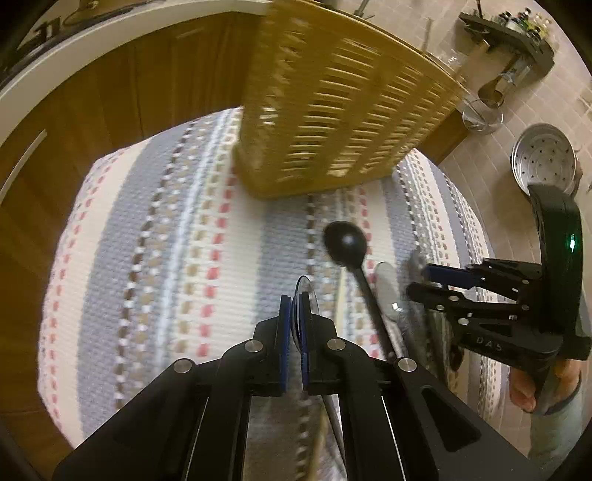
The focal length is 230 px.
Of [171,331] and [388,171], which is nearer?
[171,331]

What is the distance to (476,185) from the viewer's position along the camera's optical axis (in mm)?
670

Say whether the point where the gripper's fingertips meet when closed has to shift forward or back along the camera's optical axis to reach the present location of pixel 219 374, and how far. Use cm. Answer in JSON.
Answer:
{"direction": "back", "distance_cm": 6.6}

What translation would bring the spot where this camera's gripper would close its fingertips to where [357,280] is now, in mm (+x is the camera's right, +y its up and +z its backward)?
(48, 7, -45)

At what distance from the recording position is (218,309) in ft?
0.448

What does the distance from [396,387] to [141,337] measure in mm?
142

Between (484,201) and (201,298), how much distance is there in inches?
36.76

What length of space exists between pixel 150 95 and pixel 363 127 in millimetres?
448

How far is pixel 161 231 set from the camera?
5.61 inches

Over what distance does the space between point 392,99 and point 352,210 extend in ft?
0.359

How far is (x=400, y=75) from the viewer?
0.356 ft

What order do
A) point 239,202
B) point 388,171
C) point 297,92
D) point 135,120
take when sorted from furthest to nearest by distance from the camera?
point 135,120 → point 388,171 → point 239,202 → point 297,92

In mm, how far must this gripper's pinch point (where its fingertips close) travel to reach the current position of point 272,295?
27

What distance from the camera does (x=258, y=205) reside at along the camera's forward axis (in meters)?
0.178

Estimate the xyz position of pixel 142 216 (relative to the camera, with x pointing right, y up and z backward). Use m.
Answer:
(-0.115, 0.022, -0.141)

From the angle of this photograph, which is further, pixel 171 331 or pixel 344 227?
pixel 344 227

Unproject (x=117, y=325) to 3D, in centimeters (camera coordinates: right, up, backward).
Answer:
(-11.7, -5.2, -10.7)

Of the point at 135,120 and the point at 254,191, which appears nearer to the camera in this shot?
the point at 254,191

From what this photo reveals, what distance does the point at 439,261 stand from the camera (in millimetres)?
226

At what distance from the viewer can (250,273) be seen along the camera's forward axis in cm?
15.3

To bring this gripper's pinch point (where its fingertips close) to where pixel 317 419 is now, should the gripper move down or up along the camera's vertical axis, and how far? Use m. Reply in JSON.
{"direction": "down", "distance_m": 0.086}

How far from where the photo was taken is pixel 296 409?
0.124 metres

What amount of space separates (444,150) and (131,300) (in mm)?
1131

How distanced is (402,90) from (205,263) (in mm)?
187

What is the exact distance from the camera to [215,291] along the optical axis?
0.461 ft

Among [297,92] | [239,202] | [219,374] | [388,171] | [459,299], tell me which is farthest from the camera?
[388,171]

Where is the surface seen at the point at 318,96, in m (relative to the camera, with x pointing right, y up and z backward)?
(0.013, 0.088, -0.113)
